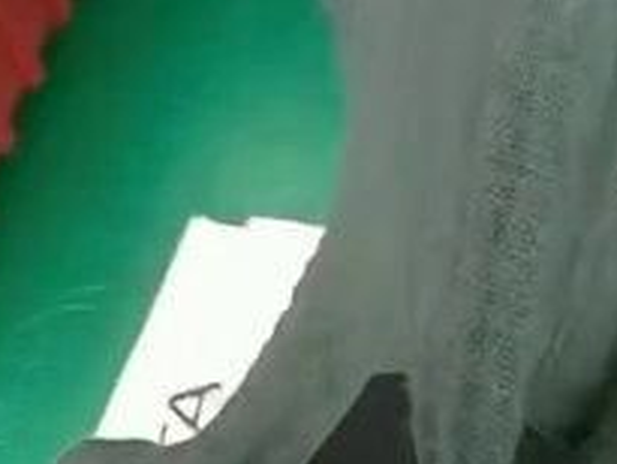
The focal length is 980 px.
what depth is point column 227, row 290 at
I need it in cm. Estimated at 37.6 centimetres.
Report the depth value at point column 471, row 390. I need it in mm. It's about 86 millimetres away.
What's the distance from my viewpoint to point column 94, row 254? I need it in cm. Maybe 40.4 centimetres.
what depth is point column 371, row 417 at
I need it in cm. 9.1 centimetres, roughly.
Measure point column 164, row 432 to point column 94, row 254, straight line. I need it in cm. Estimated: 8.6 centimetres.
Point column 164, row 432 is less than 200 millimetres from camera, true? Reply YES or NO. NO
